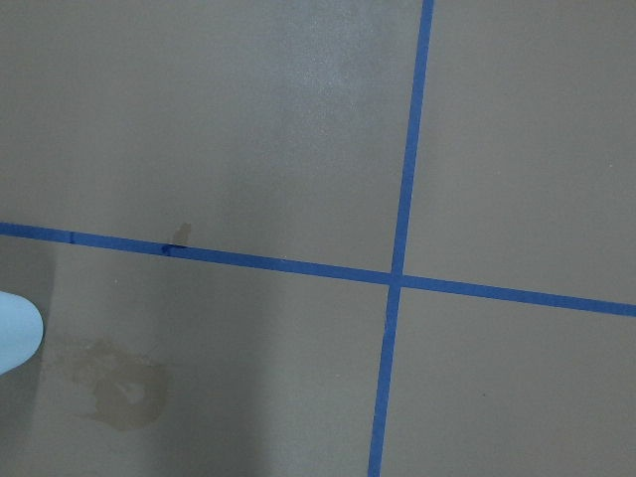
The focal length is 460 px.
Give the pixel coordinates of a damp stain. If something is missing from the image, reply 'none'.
column 125, row 394

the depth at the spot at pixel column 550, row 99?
0.399 m.

